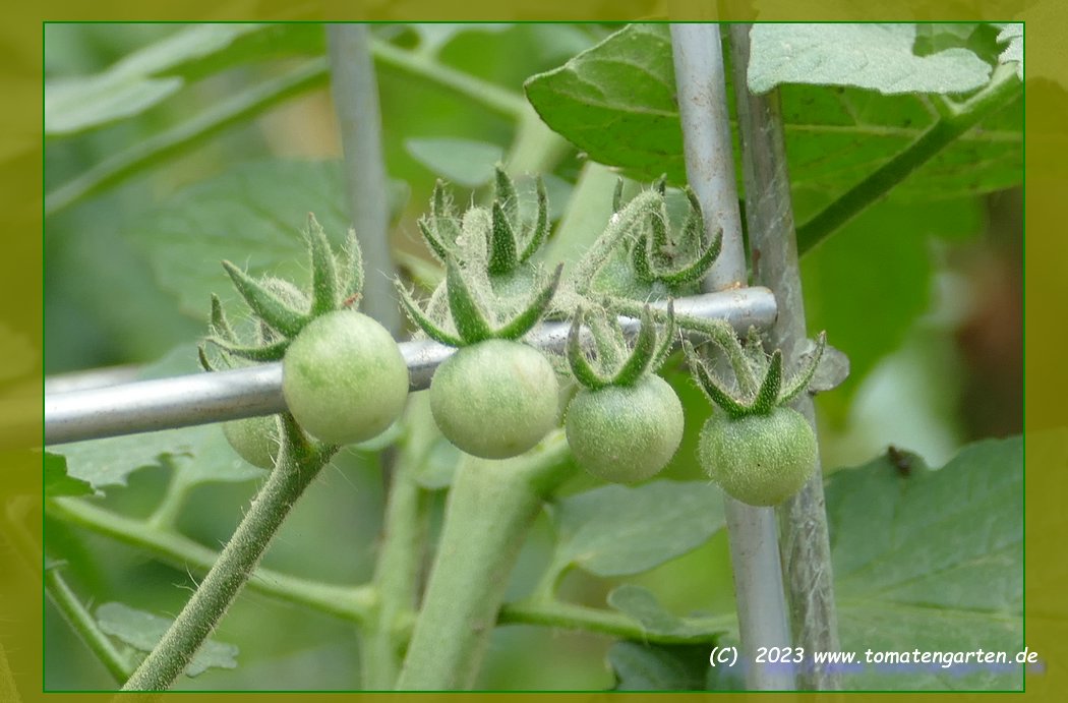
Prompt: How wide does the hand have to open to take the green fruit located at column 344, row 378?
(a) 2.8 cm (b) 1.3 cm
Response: b

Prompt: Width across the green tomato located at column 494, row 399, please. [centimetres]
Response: 1.3 cm

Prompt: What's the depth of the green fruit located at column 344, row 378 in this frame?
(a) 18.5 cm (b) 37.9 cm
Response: a

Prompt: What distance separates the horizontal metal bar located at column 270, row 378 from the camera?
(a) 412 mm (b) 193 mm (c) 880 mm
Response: b

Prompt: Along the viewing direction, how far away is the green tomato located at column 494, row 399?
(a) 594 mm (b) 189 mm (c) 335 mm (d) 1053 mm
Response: b

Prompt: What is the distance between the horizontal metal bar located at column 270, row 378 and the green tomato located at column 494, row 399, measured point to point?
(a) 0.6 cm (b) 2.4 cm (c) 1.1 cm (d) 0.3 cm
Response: b

